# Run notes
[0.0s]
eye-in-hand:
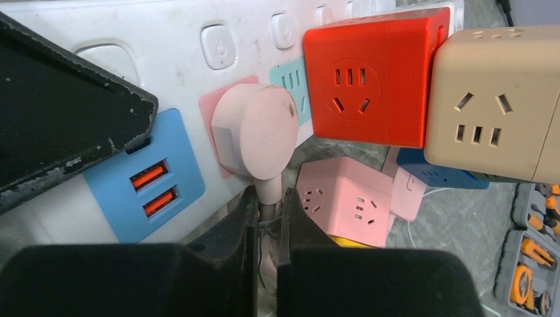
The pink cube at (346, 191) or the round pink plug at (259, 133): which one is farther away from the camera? pink cube
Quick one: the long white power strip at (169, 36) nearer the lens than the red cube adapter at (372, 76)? Yes
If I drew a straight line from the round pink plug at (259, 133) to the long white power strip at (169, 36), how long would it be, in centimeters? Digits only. 4.3
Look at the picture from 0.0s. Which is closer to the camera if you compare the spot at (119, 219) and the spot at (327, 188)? spot at (119, 219)
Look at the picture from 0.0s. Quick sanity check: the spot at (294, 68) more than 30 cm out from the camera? No
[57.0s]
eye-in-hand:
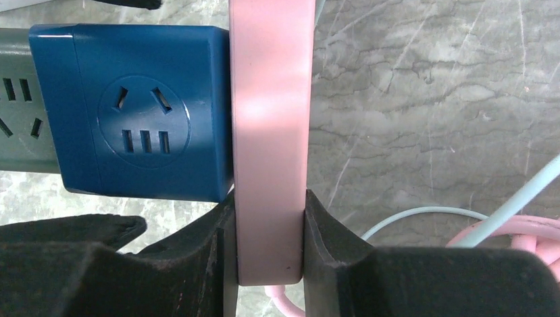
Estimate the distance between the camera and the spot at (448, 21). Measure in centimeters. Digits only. 14.1
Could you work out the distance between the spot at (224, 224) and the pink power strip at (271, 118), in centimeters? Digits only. 3.8
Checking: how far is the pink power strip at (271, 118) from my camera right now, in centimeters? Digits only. 9.7
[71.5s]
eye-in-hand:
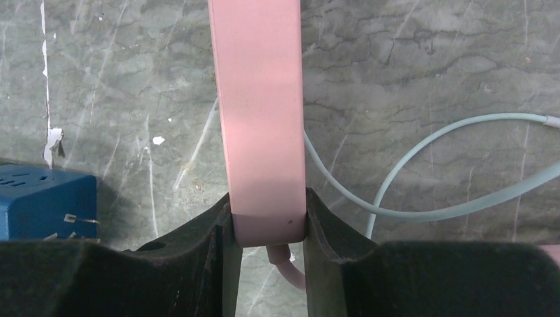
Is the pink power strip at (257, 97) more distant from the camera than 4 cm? Yes
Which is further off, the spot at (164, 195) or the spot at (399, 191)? spot at (164, 195)
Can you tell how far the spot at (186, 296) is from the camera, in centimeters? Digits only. 6.3
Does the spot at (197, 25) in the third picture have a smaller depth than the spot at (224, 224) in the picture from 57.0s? No
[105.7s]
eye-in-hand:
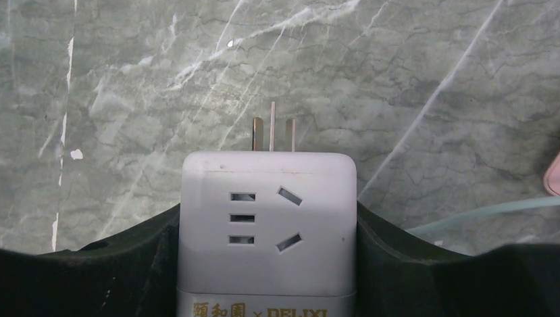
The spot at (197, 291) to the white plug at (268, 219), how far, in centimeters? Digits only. 3.0
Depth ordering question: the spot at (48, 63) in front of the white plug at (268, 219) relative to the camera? No
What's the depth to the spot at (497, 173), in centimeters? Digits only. 14.4
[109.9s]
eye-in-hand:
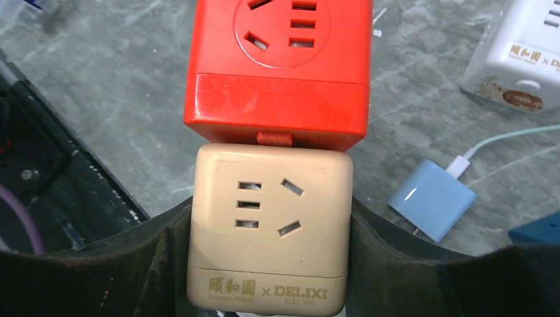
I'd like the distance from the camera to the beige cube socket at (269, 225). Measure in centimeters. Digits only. 9.6
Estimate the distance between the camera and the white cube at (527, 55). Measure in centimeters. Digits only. 16.4
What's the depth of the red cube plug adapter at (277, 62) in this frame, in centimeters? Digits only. 9.1
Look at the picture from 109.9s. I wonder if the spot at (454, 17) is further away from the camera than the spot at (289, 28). Yes
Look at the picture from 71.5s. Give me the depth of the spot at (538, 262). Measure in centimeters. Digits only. 3.1
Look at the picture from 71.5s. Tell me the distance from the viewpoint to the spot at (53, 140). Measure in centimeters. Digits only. 20.2
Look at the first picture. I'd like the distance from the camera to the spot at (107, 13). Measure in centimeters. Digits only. 7.6
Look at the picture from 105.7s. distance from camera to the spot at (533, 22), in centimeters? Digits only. 13.2
